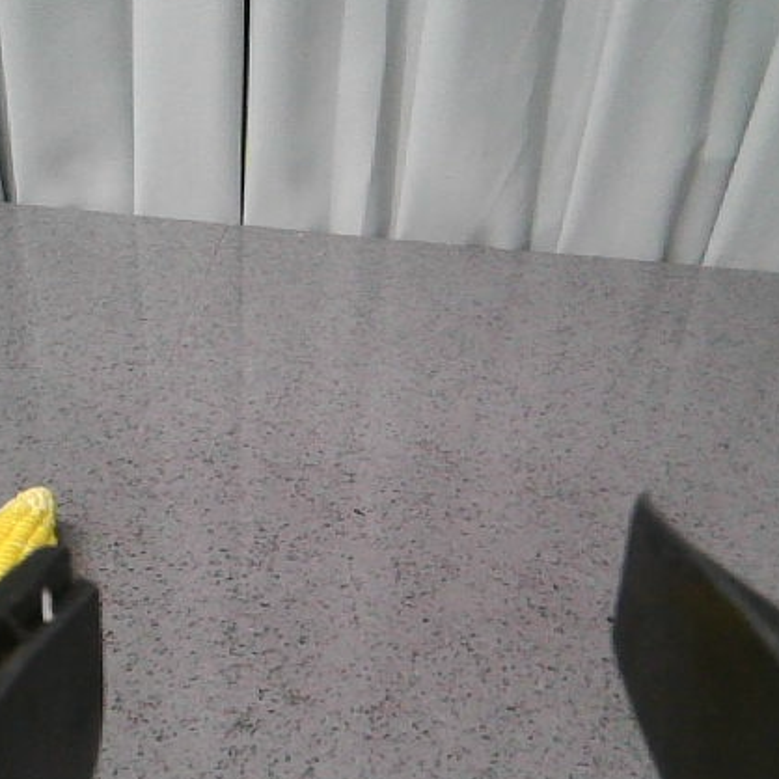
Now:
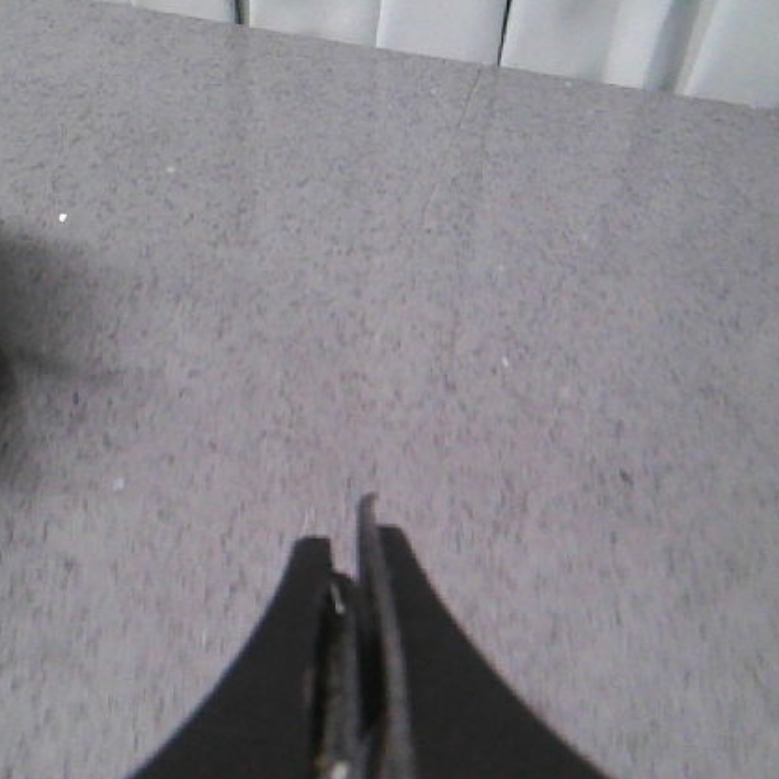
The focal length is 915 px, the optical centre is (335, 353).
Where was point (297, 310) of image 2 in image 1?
[65, 416]
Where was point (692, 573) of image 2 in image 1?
[415, 575]
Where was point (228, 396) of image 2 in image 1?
[0, 488]
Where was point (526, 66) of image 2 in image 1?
[265, 223]
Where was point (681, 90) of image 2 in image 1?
[392, 236]
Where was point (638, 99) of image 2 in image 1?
[357, 243]
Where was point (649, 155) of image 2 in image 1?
[369, 282]
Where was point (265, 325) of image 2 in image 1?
[35, 430]
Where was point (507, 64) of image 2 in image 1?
[249, 223]
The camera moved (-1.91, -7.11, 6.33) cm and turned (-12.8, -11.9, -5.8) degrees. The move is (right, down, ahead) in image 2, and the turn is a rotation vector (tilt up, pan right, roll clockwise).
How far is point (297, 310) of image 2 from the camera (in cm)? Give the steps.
In image 1: (65, 416)
Lens distortion: small
Without the rotation = (65, 416) rotated by (12.8, 11.9, 5.8) degrees = (266, 194)
Disparity in y = 194 - 310 = -116 px
Pixels from centre = 194 - 353 = -159 px
Depth = (focal length · move down - pixels from centre · move ahead) / disparity = (915 · (-7.11) - (-159) · 6.33) / (-116) = (-6505.65 - (-1006.47)) / (-116) = -5499.18 / (-116) = 47.4 cm
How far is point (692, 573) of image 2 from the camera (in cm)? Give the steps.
In image 1: (415, 575)
Lens distortion: small
Without the rotation = (415, 575) rotated by (12.8, 11.9, 5.8) degrees = (595, 387)
Disparity in y = 387 - 573 = -186 px
Pixels from centre = 387 - 353 = 34 px
Depth = (focal length · move down - pixels from centre · move ahead) / disparity = (915 · (-7.11) - 34 · 6.33) / (-186) = (-6505.65 - 215.22) / (-186) = -6720.87 / (-186) = 36.1 cm
